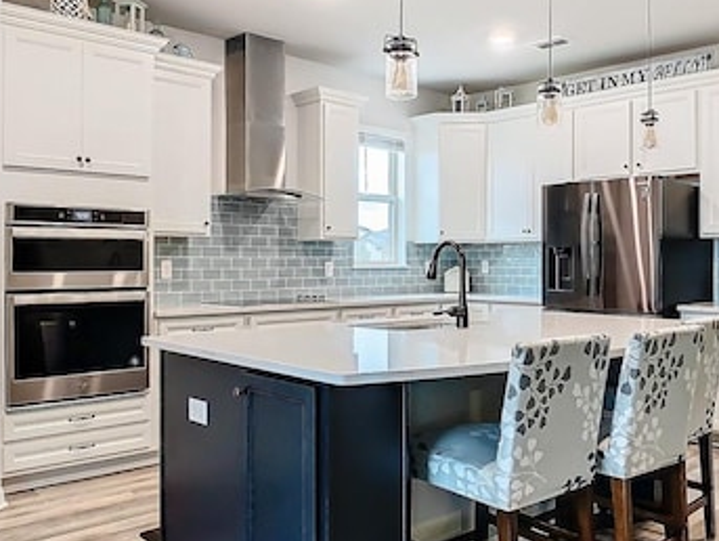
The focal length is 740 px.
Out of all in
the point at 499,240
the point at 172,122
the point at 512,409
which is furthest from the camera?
the point at 499,240

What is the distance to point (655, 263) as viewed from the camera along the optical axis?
4658 millimetres

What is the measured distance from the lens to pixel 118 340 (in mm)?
4053

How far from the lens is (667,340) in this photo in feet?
8.09

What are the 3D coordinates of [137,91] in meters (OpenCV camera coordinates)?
(-1.22, -0.99, 4.19)

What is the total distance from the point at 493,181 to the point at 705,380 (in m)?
3.49

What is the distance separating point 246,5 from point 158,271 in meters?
1.73

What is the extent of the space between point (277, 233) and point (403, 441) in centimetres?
345

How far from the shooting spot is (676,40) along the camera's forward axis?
5094 millimetres

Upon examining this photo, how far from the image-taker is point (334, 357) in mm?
2194

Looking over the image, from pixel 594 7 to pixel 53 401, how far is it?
3.77 metres

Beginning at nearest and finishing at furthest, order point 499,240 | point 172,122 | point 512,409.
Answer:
point 512,409 → point 172,122 → point 499,240

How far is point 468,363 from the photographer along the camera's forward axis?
81.9 inches

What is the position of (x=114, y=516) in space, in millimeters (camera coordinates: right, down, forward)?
(-1124, 1137, 3500)

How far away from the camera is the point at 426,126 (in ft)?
20.7

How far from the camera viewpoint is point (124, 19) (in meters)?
4.23

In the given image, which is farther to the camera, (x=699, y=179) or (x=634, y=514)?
(x=699, y=179)

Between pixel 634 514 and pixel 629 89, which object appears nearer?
pixel 634 514

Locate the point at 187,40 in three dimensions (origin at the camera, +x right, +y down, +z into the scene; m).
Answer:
(-1.13, -1.53, 5.04)

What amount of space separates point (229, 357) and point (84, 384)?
6.40 ft

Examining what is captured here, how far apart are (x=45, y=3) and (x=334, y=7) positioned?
165cm

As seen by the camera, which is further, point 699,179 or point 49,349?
point 699,179

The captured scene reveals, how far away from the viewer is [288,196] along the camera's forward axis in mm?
5351
